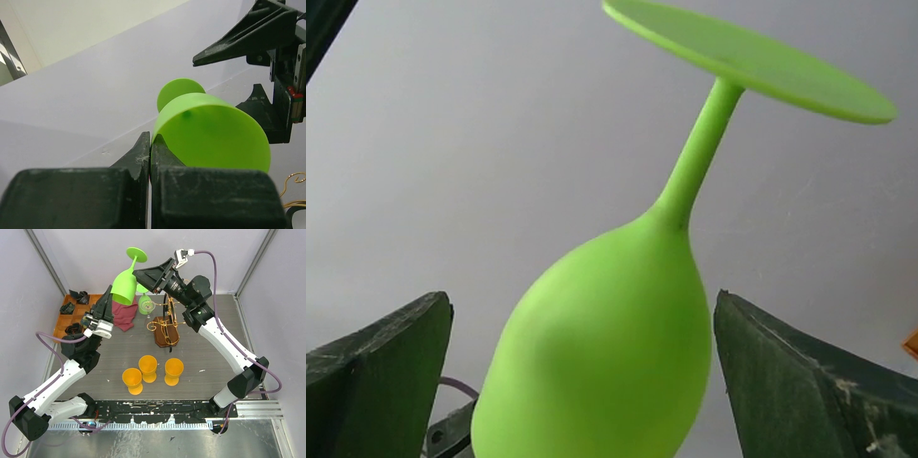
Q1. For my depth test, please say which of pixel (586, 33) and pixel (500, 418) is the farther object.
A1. pixel (586, 33)

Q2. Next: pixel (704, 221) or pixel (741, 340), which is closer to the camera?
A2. pixel (741, 340)

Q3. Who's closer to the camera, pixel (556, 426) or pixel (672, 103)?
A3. pixel (556, 426)

